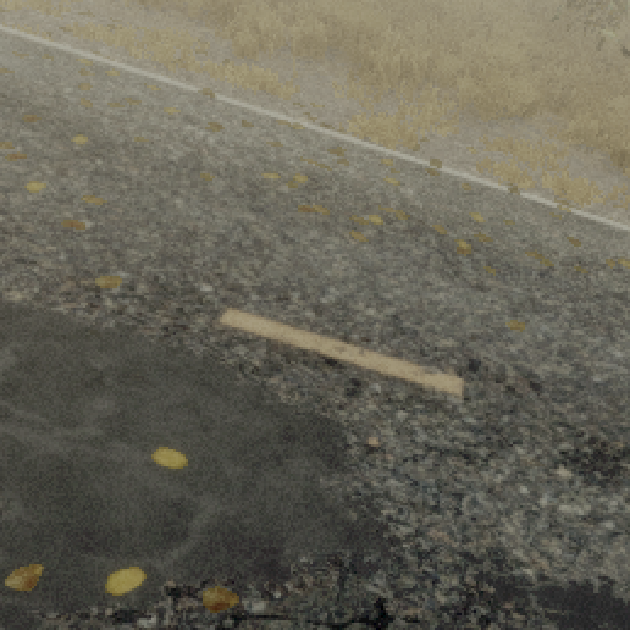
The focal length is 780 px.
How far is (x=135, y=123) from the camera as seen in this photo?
7.15 metres

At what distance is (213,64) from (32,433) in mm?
6127

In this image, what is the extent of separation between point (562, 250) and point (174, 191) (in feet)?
10.5

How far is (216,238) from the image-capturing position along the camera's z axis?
18.7 feet

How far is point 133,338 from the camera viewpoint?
463 cm

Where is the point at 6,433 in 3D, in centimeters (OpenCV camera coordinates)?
(-139, 58, 390)

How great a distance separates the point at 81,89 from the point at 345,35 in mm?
4113

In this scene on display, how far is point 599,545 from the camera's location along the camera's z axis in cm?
376

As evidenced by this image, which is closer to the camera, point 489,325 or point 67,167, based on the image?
point 489,325

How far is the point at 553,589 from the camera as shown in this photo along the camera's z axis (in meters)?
3.49

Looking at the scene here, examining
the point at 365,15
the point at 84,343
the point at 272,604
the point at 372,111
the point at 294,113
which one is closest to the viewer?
the point at 272,604

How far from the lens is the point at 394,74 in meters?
9.99

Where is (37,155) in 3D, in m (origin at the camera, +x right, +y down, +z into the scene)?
(-1.90, -1.08, 6.26)

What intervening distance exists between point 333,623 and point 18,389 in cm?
199

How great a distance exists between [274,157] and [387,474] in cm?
386

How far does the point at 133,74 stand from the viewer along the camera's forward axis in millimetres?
8214

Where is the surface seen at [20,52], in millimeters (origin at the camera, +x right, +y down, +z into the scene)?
(-2526, -2271, 8032)

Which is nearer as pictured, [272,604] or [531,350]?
[272,604]

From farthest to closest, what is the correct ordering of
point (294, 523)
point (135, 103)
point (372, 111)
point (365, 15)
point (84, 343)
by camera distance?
point (365, 15)
point (372, 111)
point (135, 103)
point (84, 343)
point (294, 523)

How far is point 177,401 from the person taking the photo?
4.24 m

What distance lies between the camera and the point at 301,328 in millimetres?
4957

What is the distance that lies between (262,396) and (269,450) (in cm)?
42
